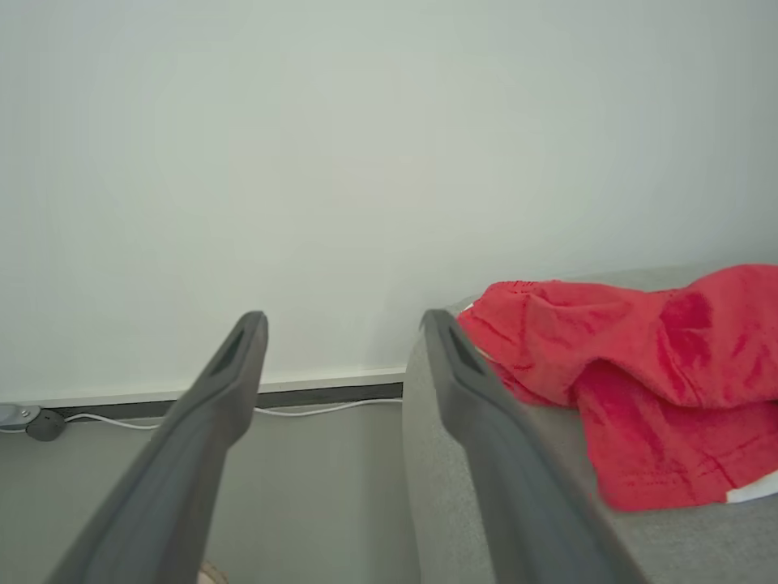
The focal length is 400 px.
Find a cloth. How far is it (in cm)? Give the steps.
Location: (698, 370)
Edge pixels: (654, 292), (669, 507)
Size in the image = √((669 − 654)² + (507 − 292)²) = 216 px
Physical size ≈ 10.6 cm
Distance from the camera = focal length × physical size ÷ size in the image = 400 × 10.6 ÷ 216 = 19.6 cm
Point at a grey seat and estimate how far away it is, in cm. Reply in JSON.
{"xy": [773, 538], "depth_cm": 17.3}
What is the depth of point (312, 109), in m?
0.440
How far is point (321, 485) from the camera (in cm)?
57.2
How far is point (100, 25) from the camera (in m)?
0.393
